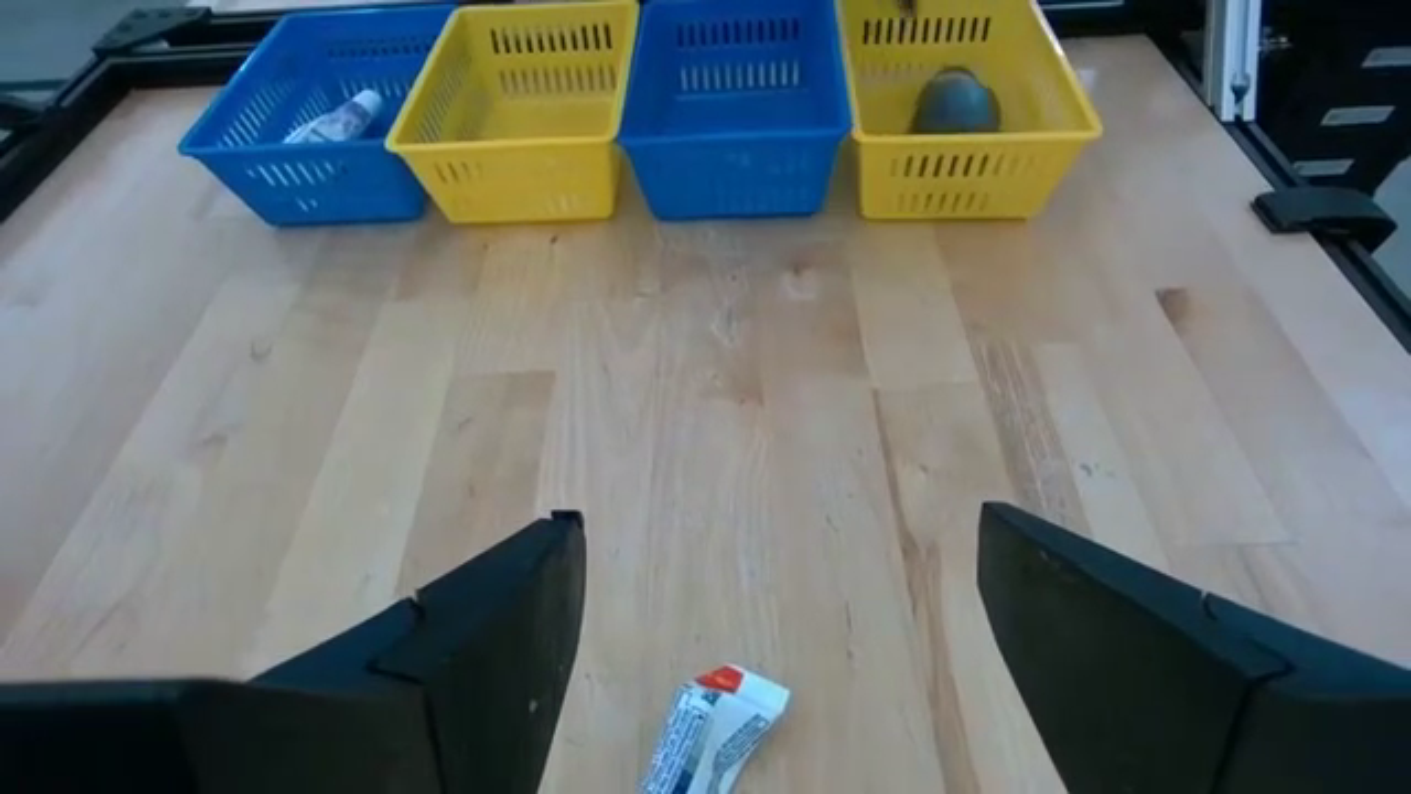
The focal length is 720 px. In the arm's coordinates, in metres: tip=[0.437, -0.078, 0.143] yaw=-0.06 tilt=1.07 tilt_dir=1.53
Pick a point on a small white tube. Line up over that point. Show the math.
Small white tube: pixel (728, 709)
Spot straight below the gripper: (759, 775)
Gap right in the picture ≈ -0.009 m
Gap up in the picture ≈ 0.015 m
Picture right, in the arm's axes = (cos(yaw), sin(yaw)) = (cos(-0.06), sin(-0.06)) = (0.998, -0.060)
Picture up, in the arm's axes = (-sin(yaw), cos(yaw)) = (0.060, 0.998)
Move = gap right × picture right + gap up × picture up = -0.009 × (0.998, -0.060) + 0.015 × (0.060, 0.998) = (-0.008, 0.016) m
Target = tip + move = (0.437, -0.078) + (-0.008, 0.016) = (0.429, -0.062) m
Distance to move = √((-0.008)² + 0.016²) = 0.018 m
Lined up already (within 0.02 m)? 0.018 < 0.02, so yes
